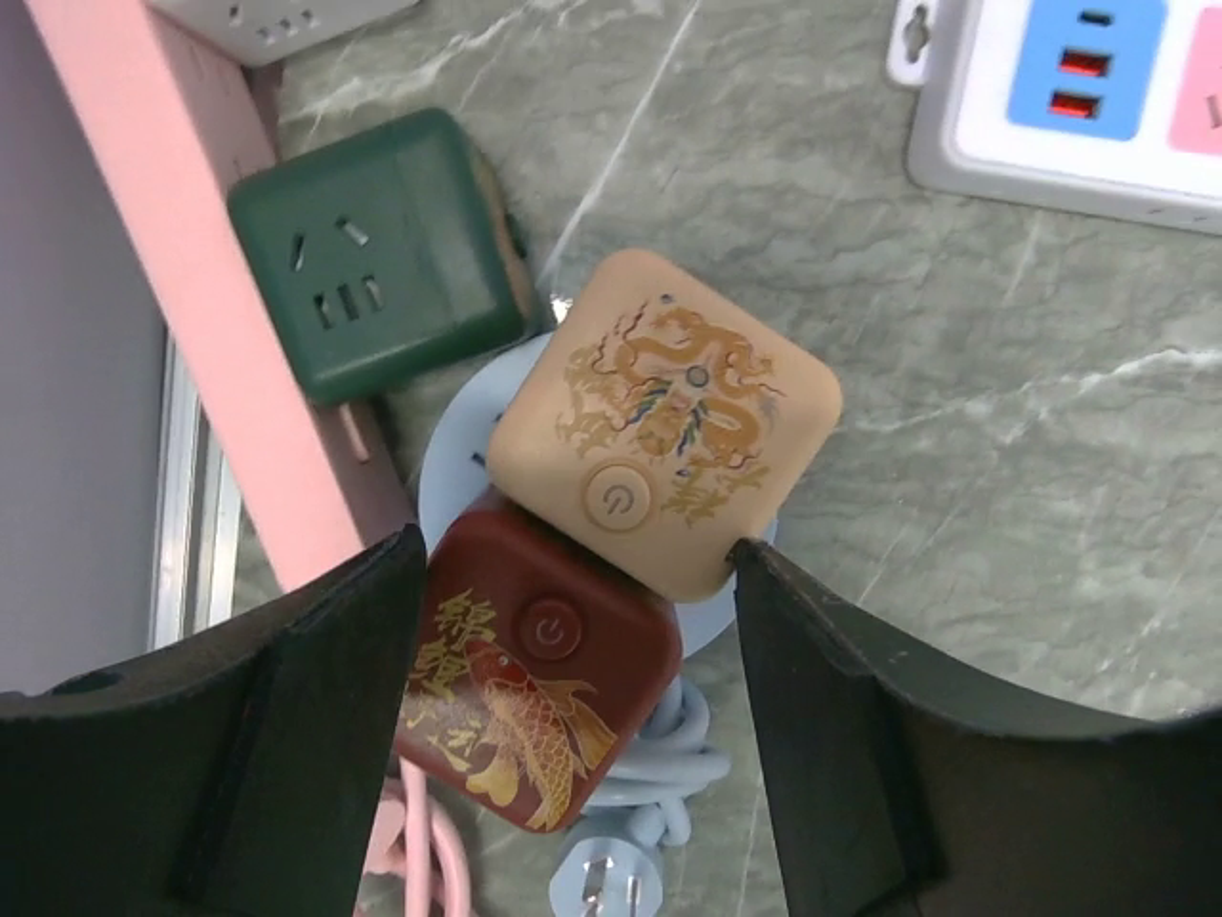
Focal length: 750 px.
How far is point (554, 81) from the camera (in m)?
0.216
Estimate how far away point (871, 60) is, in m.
0.214
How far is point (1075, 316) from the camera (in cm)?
22.7
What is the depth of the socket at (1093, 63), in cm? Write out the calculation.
True span ≈ 3.3 cm
Endpoints: (1021, 51), (1151, 73)
Span in pixels = sqrt((1151 - 1021)^2 + (73 - 51)^2) = 132 px
Distance from the camera = focal length * true span / span in pixels = 750 * 3.3 / 132 = 18.8 cm
